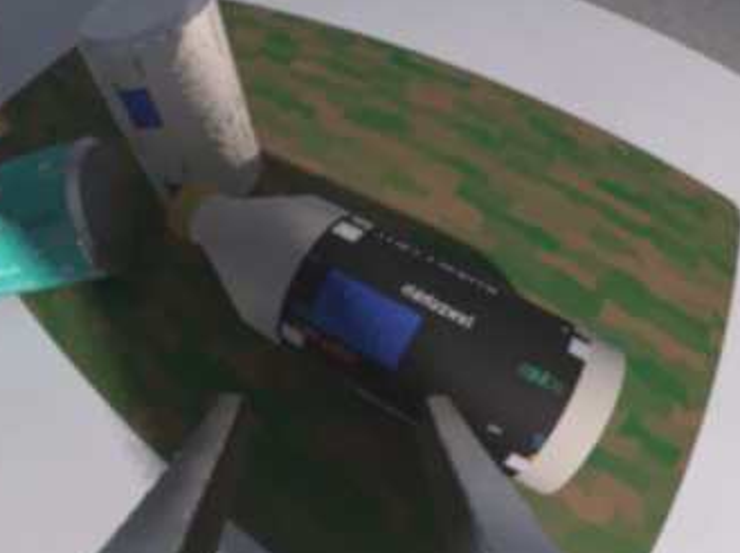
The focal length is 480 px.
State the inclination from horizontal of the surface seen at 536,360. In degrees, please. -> 2°
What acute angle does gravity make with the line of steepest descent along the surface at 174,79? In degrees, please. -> 0°
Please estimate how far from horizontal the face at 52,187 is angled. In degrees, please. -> 22°
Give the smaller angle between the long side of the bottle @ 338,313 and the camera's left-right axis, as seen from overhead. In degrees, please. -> 31°
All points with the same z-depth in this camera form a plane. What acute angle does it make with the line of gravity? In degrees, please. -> 61°
